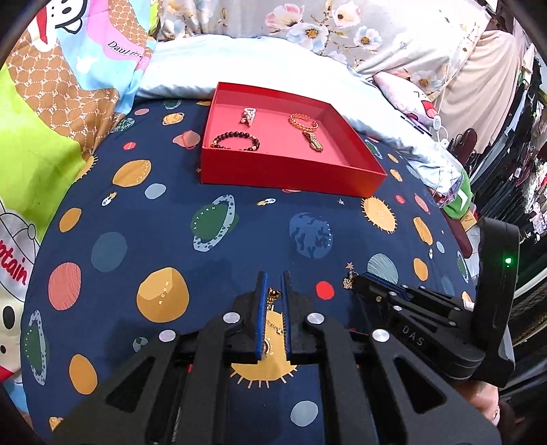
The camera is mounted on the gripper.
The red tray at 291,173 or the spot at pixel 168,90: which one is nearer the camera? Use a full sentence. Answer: Comparing the red tray at 291,173 with the spot at pixel 168,90, the nearer to the camera is the red tray at 291,173.
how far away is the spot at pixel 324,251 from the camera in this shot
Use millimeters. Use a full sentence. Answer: The spot at pixel 324,251 has a depth from the camera of 214 mm.
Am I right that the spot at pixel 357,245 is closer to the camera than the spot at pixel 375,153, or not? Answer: Yep
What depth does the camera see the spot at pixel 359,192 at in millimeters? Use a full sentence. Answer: The z-distance from the camera to the spot at pixel 359,192 is 279 mm.
